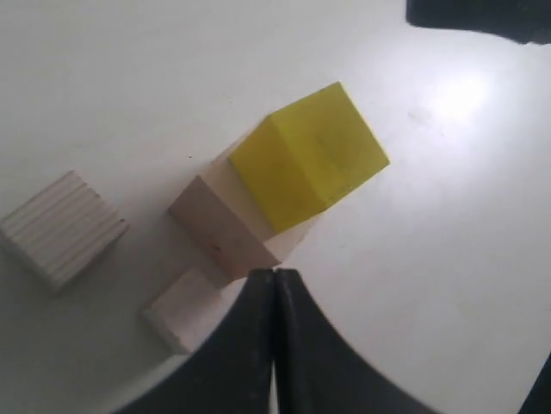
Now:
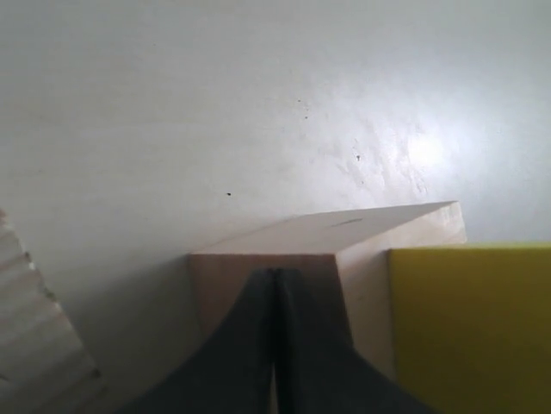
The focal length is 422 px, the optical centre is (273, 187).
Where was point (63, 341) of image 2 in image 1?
[107, 210]
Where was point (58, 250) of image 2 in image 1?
[109, 200]
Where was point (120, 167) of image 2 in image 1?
[126, 158]
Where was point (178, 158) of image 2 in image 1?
[155, 146]
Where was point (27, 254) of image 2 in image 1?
[85, 183]
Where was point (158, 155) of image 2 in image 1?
[144, 148]
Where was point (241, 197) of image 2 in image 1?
[198, 157]
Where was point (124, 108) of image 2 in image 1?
[119, 131]
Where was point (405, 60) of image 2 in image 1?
[302, 40]
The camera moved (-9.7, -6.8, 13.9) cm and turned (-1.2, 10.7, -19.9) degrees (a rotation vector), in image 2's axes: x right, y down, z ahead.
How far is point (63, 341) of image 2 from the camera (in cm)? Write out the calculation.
Same point in image 1: (107, 210)
Lens distortion: small
With the camera's turn undone = (107, 210) rotated by (1.2, -10.7, 19.9) degrees = (13, 125)
Shift in y = 125 − 341 = -216 px
Pixels from centre = 125 − 187 = -62 px
Depth = (focal length × move down − pixels from centre × move ahead) ÷ shift = (422 × (-6.8) − (-62) × 13.9) ÷ (-216) = (-2869.6 − (-861.8)) ÷ (-216) = -2007.8 ÷ (-216) = 9.3 cm
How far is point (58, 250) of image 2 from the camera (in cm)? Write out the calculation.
Same point in image 1: (109, 200)
Lens distortion: small
With the camera's turn undone = (109, 200) rotated by (1.2, -10.7, 19.9) degrees = (19, 116)
Shift in y = 116 − 250 = -134 px
Pixels from centre = 116 − 187 = -71 px
Depth = (focal length × move down − pixels from centre × move ahead) ÷ shift = (422 × (-6.8) − (-71) × 13.9) ÷ (-134) = (-2869.6 − (-986.9)) ÷ (-134) = -1882.7 ÷ (-134) = 14.1 cm
